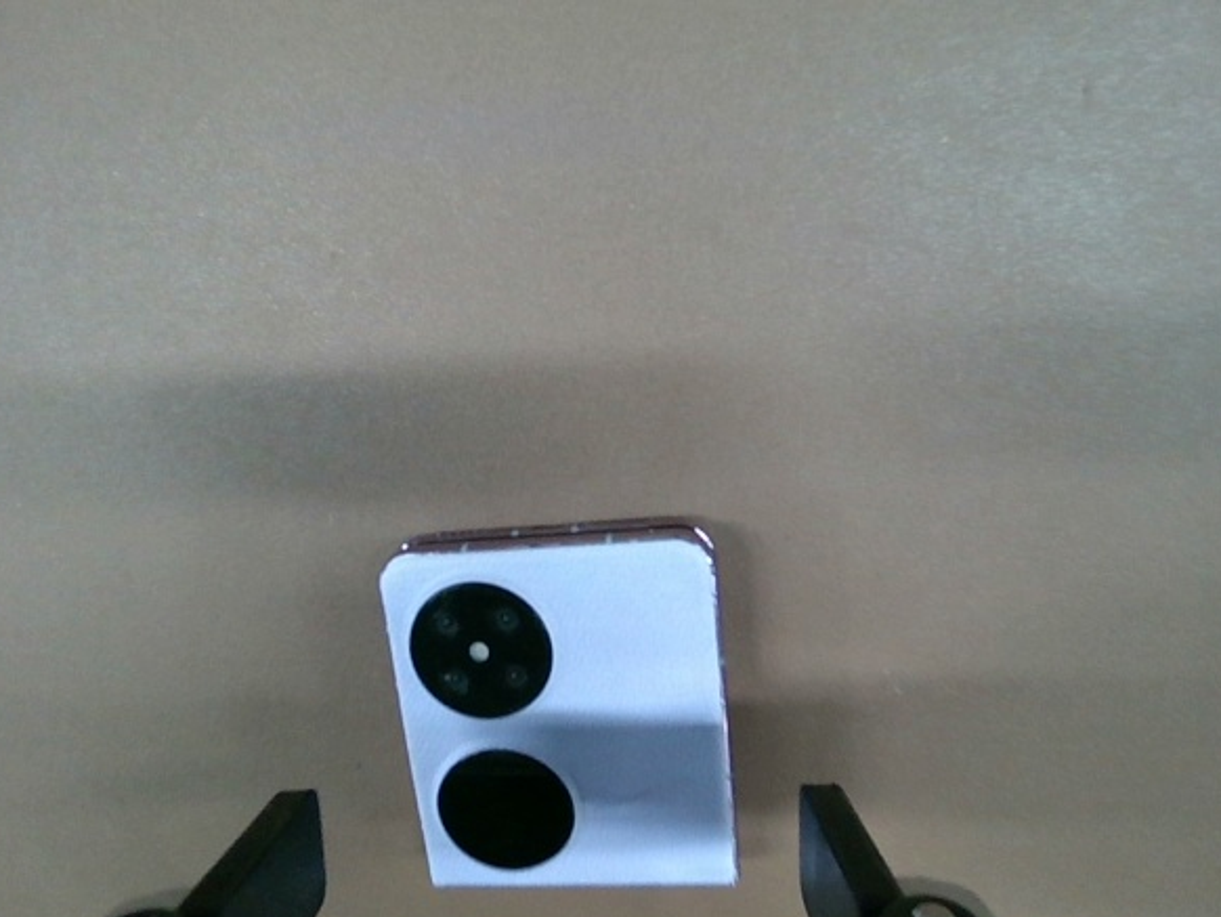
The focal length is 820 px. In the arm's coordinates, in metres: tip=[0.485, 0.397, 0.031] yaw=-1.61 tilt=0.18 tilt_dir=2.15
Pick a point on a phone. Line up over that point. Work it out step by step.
Phone: at (569, 716)
Going straight down, the gripper lands at: (578, 757)
Offset right in the image ≈ -0.001 m
Offset up in the image ≈ 0.010 m
Image right, in the arm's axes = (cos(yaw), sin(yaw)) = (cos(-1.61), sin(-1.61)) = (-0.039, -0.999)
Image up, in the arm's axes = (-sin(yaw), cos(yaw)) = (0.999, -0.039)
Move = offset right × image right + offset up × image up = -0.001 × (-0.039, -0.999) + 0.010 × (0.999, -0.039) = (0.010, 0.001) m
New position = tip + move = (0.485, 0.397) + (0.010, 0.001) = (0.495, 0.398) m
Length of the move = √(0.010² + 0.001²) = 0.010 m
Lined up before moving (within 0.02 m)? 0.010 < 0.02, so yes
